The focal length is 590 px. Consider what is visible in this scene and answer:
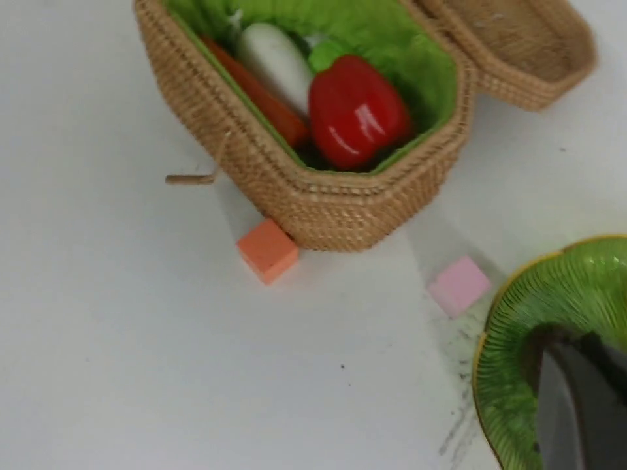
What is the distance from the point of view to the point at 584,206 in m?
0.516

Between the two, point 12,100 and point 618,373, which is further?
point 12,100

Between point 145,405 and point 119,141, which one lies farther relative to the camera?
point 119,141

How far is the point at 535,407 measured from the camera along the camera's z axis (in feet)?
1.418

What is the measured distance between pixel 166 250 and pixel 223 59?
16.3cm

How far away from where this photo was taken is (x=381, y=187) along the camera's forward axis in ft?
1.277

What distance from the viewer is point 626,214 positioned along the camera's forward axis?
51.2cm

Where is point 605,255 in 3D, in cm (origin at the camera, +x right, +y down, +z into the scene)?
(23.3, 1.6, 46.2)

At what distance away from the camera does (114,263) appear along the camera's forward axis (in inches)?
19.85

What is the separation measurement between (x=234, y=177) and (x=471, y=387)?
250 mm

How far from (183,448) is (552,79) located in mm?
421

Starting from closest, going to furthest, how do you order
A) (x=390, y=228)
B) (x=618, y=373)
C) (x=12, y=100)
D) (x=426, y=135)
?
(x=618, y=373) < (x=426, y=135) < (x=390, y=228) < (x=12, y=100)

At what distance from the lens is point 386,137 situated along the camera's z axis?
43.2 centimetres

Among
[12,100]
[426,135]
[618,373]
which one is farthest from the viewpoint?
[12,100]

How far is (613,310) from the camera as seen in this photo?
46.7 centimetres

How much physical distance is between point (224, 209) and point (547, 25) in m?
0.337

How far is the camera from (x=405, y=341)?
1.562ft

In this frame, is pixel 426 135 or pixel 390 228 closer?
pixel 426 135

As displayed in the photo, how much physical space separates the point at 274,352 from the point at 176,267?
11.0 cm

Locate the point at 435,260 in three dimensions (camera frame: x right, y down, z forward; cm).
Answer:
(10.4, 2.1, 50.0)

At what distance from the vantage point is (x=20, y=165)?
1.763 ft

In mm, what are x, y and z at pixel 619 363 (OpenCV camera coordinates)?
(51, 21, 96)

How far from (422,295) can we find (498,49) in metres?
0.223
